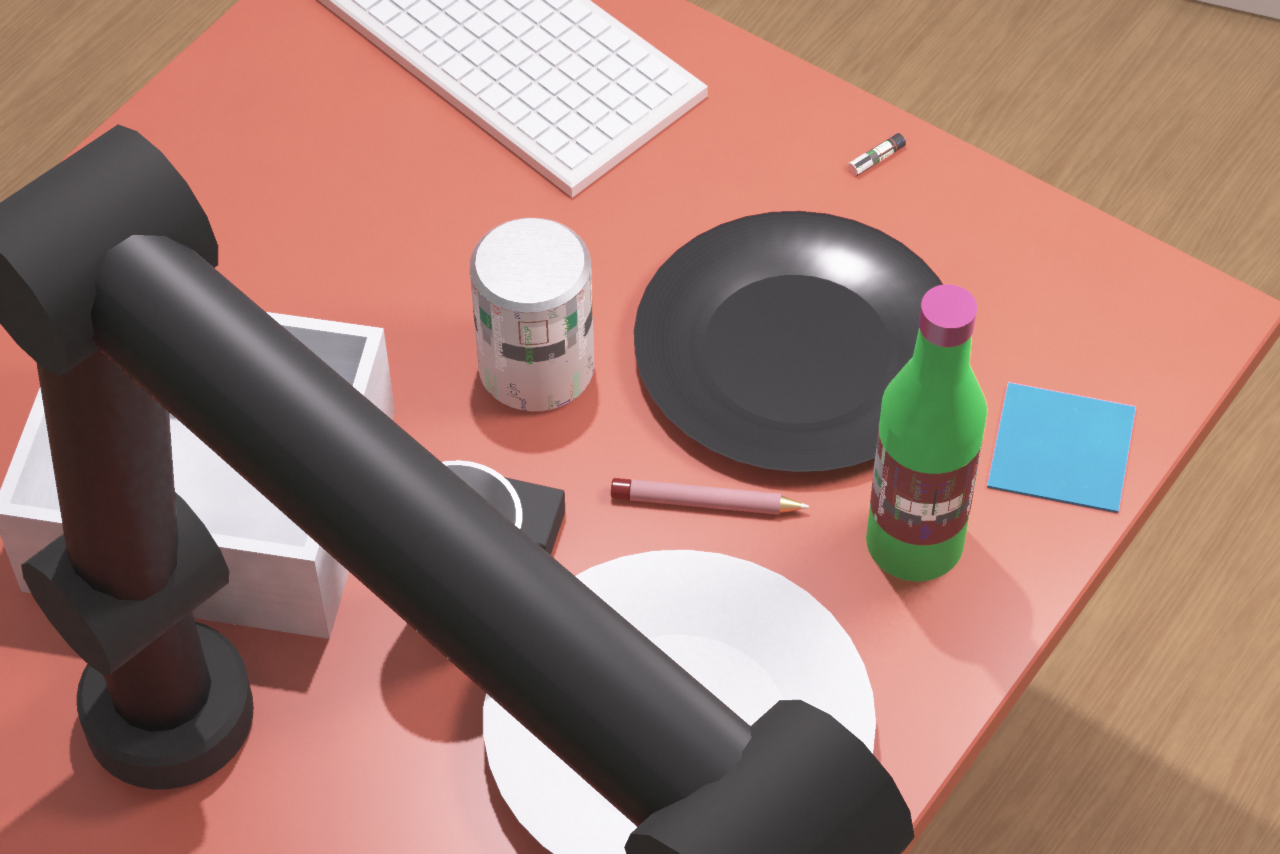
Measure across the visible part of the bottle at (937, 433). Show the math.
True size ≈ 5.8 cm
Edge pixels: (879, 426), (982, 439)
Size in the image = √((982 − 879)² + (439 − 426)²) = 104 px
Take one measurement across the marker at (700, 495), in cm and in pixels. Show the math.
True size ≈ 12.1 cm
Edge pixels: (611, 487), (808, 506)
Size in the image = √((808 − 611)² + (506 − 487)²) = 198 px
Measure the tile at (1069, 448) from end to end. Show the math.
True size ≈ 8.1 cm
Edge pixels: (998, 434), (1126, 460)
Size in the image = √((1126 − 998)² + (460 − 434)²) = 131 px
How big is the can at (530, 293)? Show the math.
True size ≈ 12.6 cm
Edge pixels: (527, 218), (537, 411)
Size in the image = √((537 − 527)² + (411 − 218)²) = 193 px
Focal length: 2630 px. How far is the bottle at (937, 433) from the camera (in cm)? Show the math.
Distance from the camera = focal length × true size / size in the image = 2630 × 5.8 / 104 = 146.7 cm
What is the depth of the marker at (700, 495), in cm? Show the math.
Distance from the camera = focal length × true size / size in the image = 2630 × 12.1 / 198 = 160.7 cm
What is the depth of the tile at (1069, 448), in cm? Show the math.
Distance from the camera = focal length × true size / size in the image = 2630 × 8.1 / 131 = 162.6 cm
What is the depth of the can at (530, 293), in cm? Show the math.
Distance from the camera = focal length × true size / size in the image = 2630 × 12.6 / 193 = 171.7 cm
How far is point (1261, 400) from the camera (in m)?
2.625
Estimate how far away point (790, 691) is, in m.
1.538
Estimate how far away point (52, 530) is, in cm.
152.2
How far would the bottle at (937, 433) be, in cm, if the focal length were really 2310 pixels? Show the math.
Distance from the camera = focal length × true size / size in the image = 2310 × 5.8 / 104 = 128.8 cm
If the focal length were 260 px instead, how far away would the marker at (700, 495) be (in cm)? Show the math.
Distance from the camera = focal length × true size / size in the image = 260 × 12.1 / 198 = 15.9 cm
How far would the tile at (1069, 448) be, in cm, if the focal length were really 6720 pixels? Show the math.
Distance from the camera = focal length × true size / size in the image = 6720 × 8.1 / 131 = 415.5 cm
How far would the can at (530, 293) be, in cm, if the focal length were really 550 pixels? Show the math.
Distance from the camera = focal length × true size / size in the image = 550 × 12.6 / 193 = 35.9 cm
